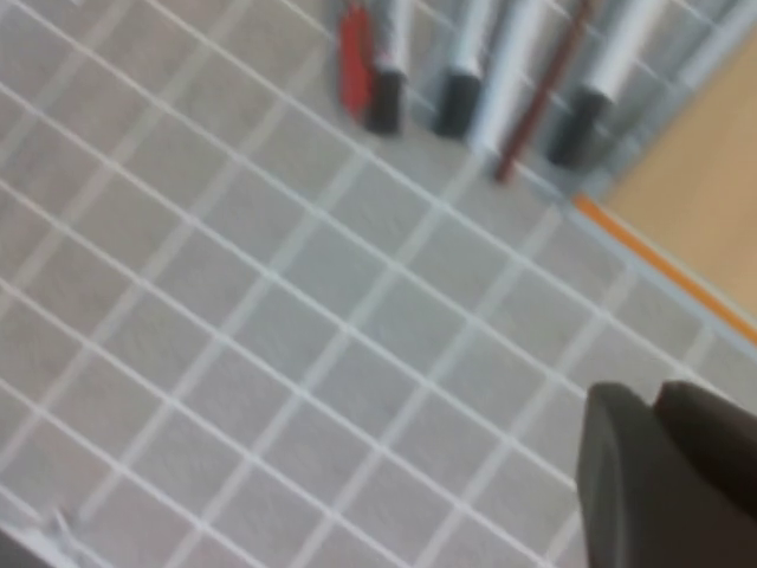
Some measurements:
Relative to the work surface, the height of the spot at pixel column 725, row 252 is 1 inch.
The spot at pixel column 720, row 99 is 1 inch above the work surface.
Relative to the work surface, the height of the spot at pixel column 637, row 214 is 1 inch.
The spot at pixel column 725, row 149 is 1 inch above the work surface.
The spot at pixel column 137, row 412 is 0 inches above the work surface.
